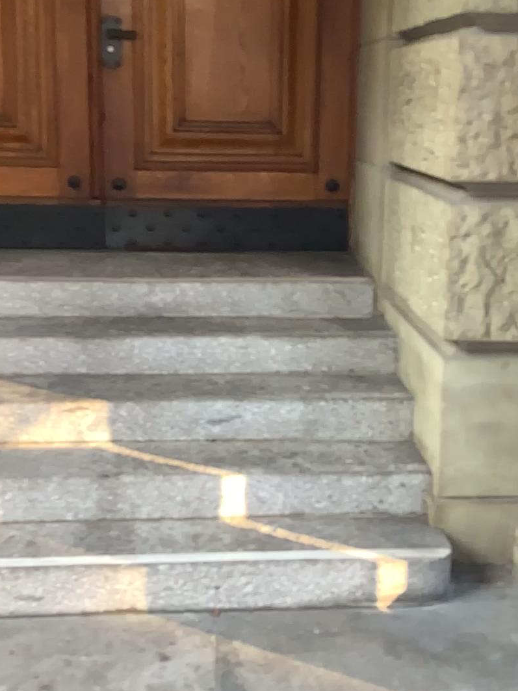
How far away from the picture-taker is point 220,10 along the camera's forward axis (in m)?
4.56

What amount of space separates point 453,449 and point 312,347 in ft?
2.61

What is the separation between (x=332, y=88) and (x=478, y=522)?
7.26ft

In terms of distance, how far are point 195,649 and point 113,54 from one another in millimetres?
2788

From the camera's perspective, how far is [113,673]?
110 inches

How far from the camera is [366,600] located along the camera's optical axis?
3157 millimetres

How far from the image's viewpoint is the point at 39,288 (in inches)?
169

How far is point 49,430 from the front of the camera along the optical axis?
142 inches

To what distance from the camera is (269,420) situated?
12.2 ft

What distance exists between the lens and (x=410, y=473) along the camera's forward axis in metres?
3.54

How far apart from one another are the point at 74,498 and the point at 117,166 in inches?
73.8

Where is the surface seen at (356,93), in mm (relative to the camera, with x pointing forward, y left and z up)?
(4598, -449, 1155)

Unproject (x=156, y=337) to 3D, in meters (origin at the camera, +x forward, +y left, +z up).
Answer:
(4.02, 0.40, 0.03)

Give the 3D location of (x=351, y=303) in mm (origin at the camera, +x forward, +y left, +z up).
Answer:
(4245, -388, 177)

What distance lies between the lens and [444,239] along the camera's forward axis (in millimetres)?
3274

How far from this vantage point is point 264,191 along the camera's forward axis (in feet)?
15.8
